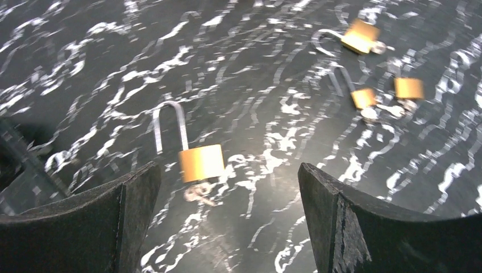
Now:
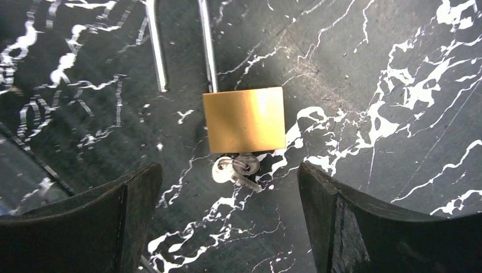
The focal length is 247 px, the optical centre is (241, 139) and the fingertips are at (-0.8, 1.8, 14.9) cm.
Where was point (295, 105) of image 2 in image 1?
[227, 154]
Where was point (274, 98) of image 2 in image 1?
[217, 149]
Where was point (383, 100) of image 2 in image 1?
[271, 148]
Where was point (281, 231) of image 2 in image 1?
[229, 233]
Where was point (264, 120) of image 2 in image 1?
[212, 160]
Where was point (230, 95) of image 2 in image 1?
[194, 150]
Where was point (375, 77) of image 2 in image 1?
[264, 137]
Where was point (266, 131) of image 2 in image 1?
[214, 166]
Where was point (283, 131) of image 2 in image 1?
[223, 165]
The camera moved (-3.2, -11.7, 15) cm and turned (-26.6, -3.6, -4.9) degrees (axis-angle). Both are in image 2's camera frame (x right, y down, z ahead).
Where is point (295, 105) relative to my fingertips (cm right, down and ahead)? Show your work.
Match in image 1: (227, 154)
Lens distortion: small
Without the rotation = (227, 154) rotated by (26.6, 3.6, 4.9) degrees = (246, 33)
Disparity in y = 33 - 105 = -72 px
Pixels from centre = 33 - 139 = -106 px
Depth = (focal length * move down - pixels from centre * move ahead) / disparity = (247 * (-11.7) - (-106) * 15) / (-72) = (-2889.9 - (-1590)) / (-72) = -1299.9 / (-72) = 18.1 cm
Right of the camera = (x - centre x) * depth / focal length = (295 - 241) * 18.1 / 247 = 4.0 cm
Down from the camera = (y - centre y) * depth / focal length = (105 - 139) * 18.1 / 247 = -2.5 cm
From the fingertips = (right, down, depth) - fingertips = (4.0, -2.5, 18.1) - (-0.8, 1.8, 14.9) = (4.8, -4.3, 3.2) cm
Between the fingers? no
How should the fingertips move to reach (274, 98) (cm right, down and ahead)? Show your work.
Match in image 1: (217, 149)
Lens distortion: small
Without the rotation = (217, 149) rotated by (26.6, 3.6, 4.9) degrees = (236, 26)
Disparity in y = 26 - 98 = -72 px
Pixels from centre = 26 - 139 = -113 px
Depth = (focal length * move down - pixels from centre * move ahead) / disparity = (247 * (-11.7) - (-113) * 15) / (-72) = (-2889.9 - (-1695)) / (-72) = -1194.9 / (-72) = 16.6 cm
Right of the camera = (x - centre x) * depth / focal length = (274 - 241) * 16.6 / 247 = 2.2 cm
Down from the camera = (y - centre y) * depth / focal length = (98 - 139) * 16.6 / 247 = -2.8 cm
From the fingertips = (right, down, depth) - fingertips = (2.2, -2.8, 16.6) - (-0.8, 1.8, 14.9) = (3.0, -4.6, 1.7) cm
Between the fingers? no
